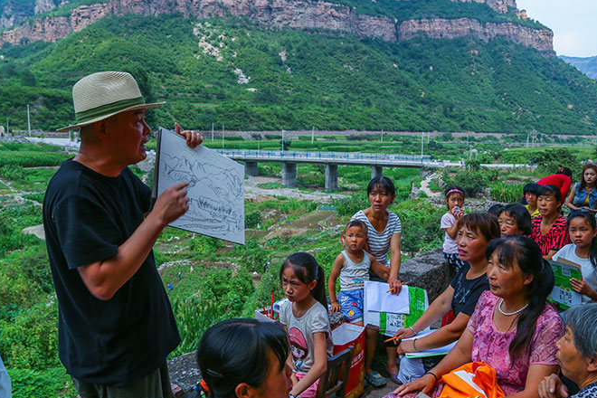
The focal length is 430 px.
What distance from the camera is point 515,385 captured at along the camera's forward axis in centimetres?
216

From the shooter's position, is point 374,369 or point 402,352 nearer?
point 402,352

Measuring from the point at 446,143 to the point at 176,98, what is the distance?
135ft

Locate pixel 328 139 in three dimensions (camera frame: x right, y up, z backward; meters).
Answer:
(4.36, 8.48, -61.38)

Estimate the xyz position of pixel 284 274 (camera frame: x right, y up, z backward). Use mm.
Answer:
(-85, -463, -2643)

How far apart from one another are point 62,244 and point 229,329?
62 centimetres

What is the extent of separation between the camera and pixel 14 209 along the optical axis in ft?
68.8

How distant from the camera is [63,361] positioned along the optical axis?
5.52ft

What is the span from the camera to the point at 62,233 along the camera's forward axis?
1431 millimetres

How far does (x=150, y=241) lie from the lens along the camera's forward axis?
1.46 meters

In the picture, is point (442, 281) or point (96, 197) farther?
point (442, 281)

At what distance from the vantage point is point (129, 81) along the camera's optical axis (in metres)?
1.67

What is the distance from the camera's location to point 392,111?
7785 cm

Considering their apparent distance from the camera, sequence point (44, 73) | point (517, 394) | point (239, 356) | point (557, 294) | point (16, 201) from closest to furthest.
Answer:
point (239, 356) → point (517, 394) → point (557, 294) → point (16, 201) → point (44, 73)

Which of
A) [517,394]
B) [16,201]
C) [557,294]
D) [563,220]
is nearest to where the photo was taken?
[517,394]

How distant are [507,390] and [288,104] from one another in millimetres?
73316

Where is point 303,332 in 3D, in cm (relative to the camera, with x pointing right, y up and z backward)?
(3, -81, -263)

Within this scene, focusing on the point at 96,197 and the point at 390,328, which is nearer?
the point at 96,197

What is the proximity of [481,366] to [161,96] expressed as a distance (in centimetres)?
6417

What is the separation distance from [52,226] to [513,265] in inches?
83.7

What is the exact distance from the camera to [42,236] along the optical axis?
17.4 meters

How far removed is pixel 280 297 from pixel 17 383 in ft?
10.7

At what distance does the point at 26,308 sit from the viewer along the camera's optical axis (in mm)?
9964
